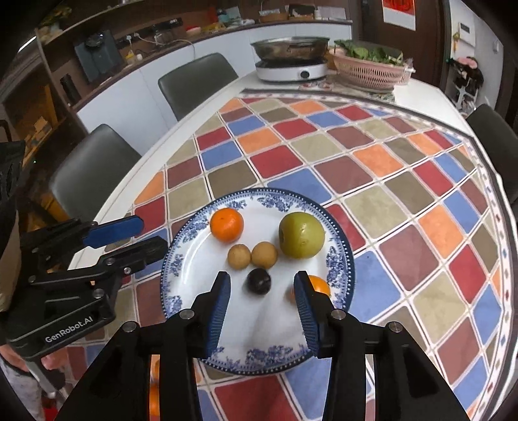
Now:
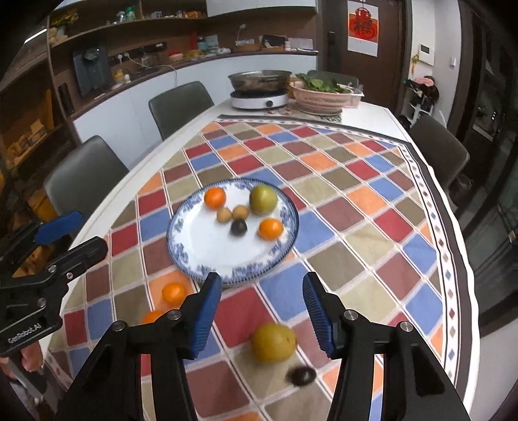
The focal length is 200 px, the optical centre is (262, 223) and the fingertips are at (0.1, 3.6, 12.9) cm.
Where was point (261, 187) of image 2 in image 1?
[298, 215]
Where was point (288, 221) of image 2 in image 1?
[338, 275]
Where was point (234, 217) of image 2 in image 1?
[254, 263]
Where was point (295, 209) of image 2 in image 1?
[350, 251]
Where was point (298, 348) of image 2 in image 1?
out of view
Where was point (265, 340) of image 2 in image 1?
out of view
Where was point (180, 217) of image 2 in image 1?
[178, 251]
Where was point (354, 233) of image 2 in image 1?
[424, 292]
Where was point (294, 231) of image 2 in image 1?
[346, 295]
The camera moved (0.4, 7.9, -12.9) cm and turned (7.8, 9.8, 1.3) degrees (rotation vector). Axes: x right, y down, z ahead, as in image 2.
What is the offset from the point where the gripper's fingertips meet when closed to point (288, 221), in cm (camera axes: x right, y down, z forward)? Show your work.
In image 1: (338, 275)
Lens distortion: small
Corrected for the turn = (338, 275) rotated by (-7.8, -9.8, -1.3) degrees = (305, 301)
Disparity in y = 301 - 221 = 80 px
Pixels from centre = 301 - 223 = 78 px
Depth = (focal length · move down - pixels from centre · move ahead) / disparity = (200 · 7.9 - 78 · (-12.9)) / 80 = (1580 - (-1006.2)) / 80 = 2586.2 / 80 = 32.3 cm
Right of the camera = (x - centre x) · depth / focal length = (288 - 262) · 32.3 / 200 = 4.2 cm
Down from the camera = (y - centre y) · depth / focal length = (221 - 223) · 32.3 / 200 = -0.3 cm
Offset = (right, down, depth) - fingertips = (4.2, -0.3, 32.3) - (0.1, 3.6, 12.9) = (4.1, -3.9, 19.4) cm
Is that point where the fingertips would close? no
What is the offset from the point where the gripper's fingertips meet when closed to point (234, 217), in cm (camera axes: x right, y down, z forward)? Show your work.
In image 1: (254, 263)
Lens distortion: small
Corrected for the turn = (254, 263) rotated by (-7.8, -9.8, -1.3) degrees = (219, 294)
Disparity in y = 294 - 217 = 77 px
Pixels from centre = 294 - 223 = 71 px
Depth = (focal length · move down - pixels from centre · move ahead) / disparity = (200 · 7.9 - 71 · (-12.9)) / 77 = (1580 - (-915.9)) / 77 = 2495.9 / 77 = 32.4 cm
Right of the camera ≈ -4.4 cm
Down from the camera ≈ -0.9 cm
Offset = (right, down, depth) - fingertips = (-4.4, -0.9, 32.4) - (0.1, 3.6, 12.9) = (-4.5, -4.5, 19.5) cm
Is that point where the fingertips would close? no
